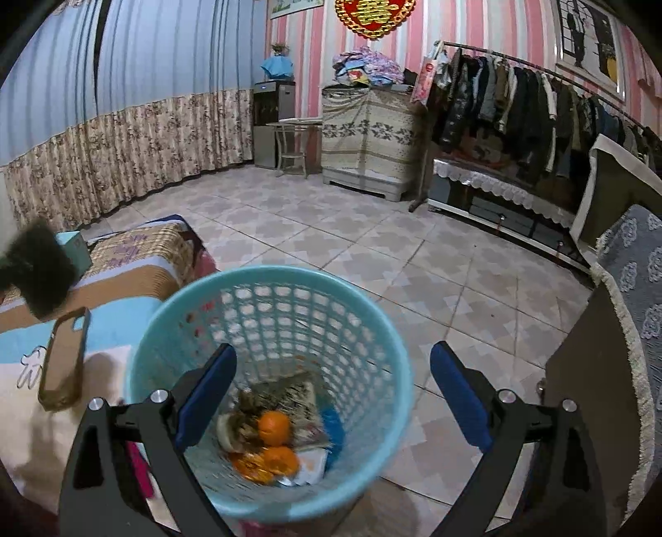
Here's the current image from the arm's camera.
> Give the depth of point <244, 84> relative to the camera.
2183 mm
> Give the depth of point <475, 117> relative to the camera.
1170 mm
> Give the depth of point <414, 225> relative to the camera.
1571 mm
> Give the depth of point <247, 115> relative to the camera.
2428 mm
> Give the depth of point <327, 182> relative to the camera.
2156 mm
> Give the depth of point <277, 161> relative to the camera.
2554 mm
